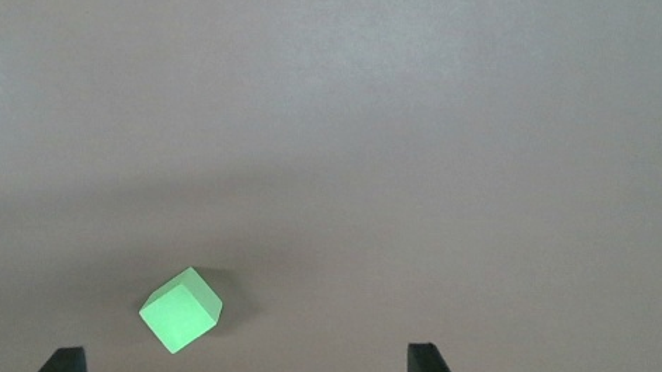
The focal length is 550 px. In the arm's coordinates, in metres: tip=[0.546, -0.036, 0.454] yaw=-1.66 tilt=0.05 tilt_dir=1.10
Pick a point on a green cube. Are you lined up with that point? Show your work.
Green cube: pixel (180, 309)
Going straight down, the gripper lands at: (290, 166)
Offset right in the picture ~ -0.118 m
Offset up in the picture ~ -0.144 m
Picture right, in the arm's axes = (cos(yaw), sin(yaw)) = (cos(-1.66), sin(-1.66)) = (-0.089, -0.996)
Picture up, in the arm's axes = (-sin(yaw), cos(yaw)) = (0.996, -0.089)
Move = offset right * picture right + offset up * picture up = -0.118 * (-0.089, -0.996) + (-0.144) * (0.996, -0.089) = (-0.133, 0.130) m
New position = tip + move = (0.546, -0.036) + (-0.133, 0.130) = (0.413, 0.094) m
Length of the move = sqrt((-0.133)**2 + 0.130**2) = 0.186 m
Lined up (within 0.02 m)? 0.186 >= 0.02, so no
